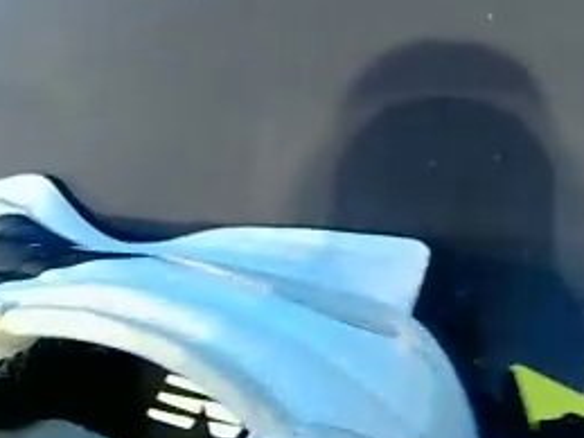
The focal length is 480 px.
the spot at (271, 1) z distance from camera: 157 millimeters
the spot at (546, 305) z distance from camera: 133 millimeters
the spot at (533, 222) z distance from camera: 133 millimeters
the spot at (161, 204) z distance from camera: 171 millimeters
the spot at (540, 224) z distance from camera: 133 millimeters
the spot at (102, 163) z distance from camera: 180 millimeters
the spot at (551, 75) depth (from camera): 130 millimeters
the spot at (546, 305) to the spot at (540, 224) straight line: 27 millimeters
